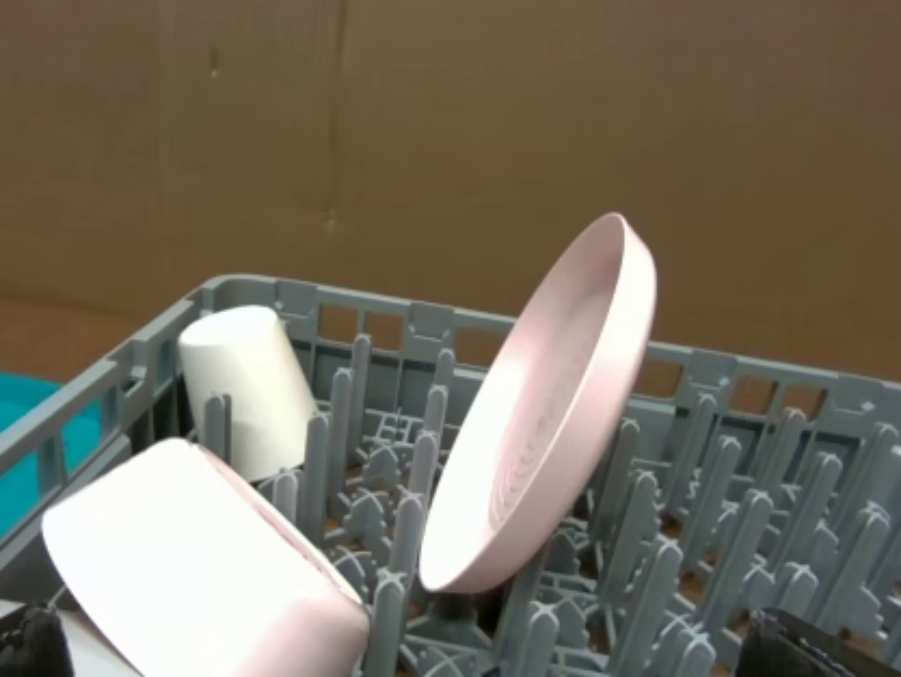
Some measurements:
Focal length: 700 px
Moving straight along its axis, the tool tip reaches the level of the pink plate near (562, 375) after 25.2 cm.
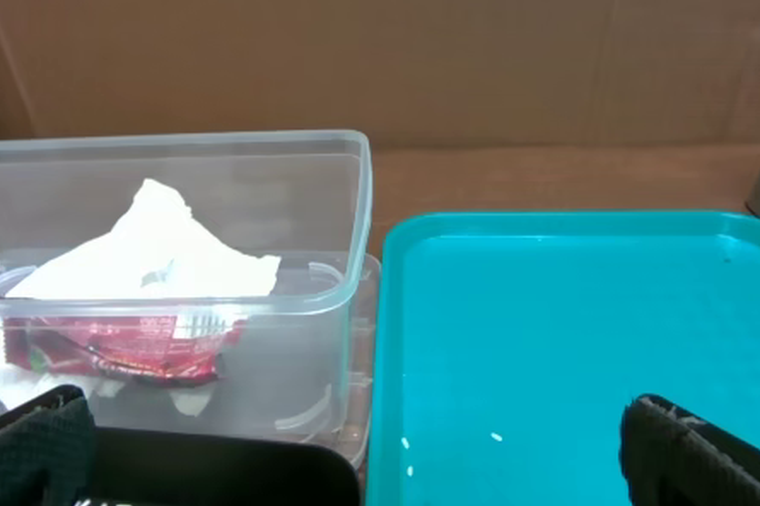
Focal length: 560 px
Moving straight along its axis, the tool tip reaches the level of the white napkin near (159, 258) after 23.8 cm.
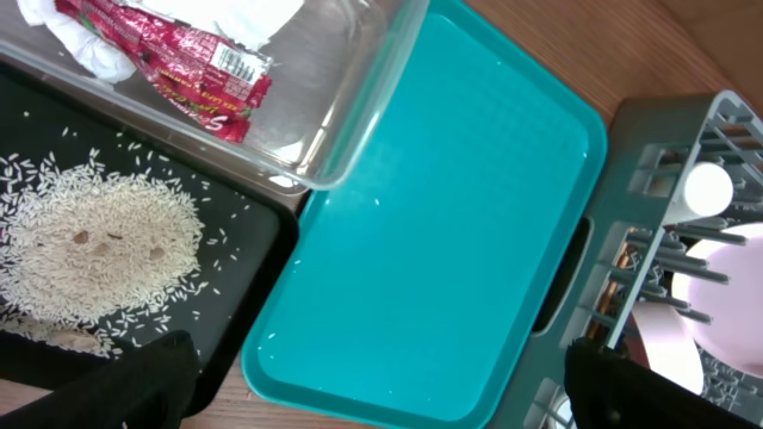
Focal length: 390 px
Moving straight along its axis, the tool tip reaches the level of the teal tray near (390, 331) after 23.6 cm.
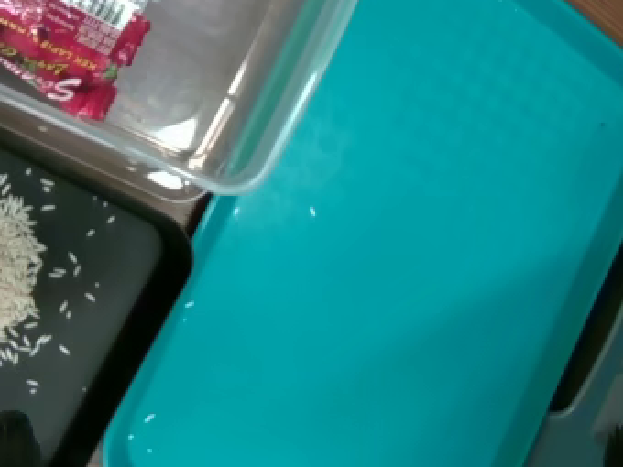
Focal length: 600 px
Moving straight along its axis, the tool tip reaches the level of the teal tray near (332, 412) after 23.6 cm.
